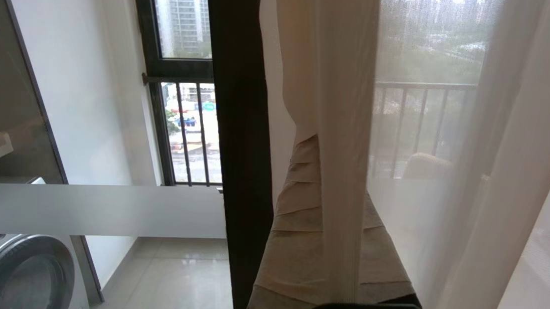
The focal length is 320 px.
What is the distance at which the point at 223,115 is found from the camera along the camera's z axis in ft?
1.190

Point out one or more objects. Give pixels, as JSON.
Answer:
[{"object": "sheer white curtain", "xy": [348, 103]}]

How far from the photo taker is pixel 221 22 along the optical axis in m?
0.333

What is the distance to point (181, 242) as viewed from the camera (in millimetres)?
2107

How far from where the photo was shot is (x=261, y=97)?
1.138 feet

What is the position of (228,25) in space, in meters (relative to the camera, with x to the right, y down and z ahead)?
(-0.046, -0.131, 0.331)

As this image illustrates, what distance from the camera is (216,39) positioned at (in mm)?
340

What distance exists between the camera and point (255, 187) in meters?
0.381

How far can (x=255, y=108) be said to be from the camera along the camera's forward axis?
352 millimetres

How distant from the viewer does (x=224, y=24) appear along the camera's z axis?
1.091 feet
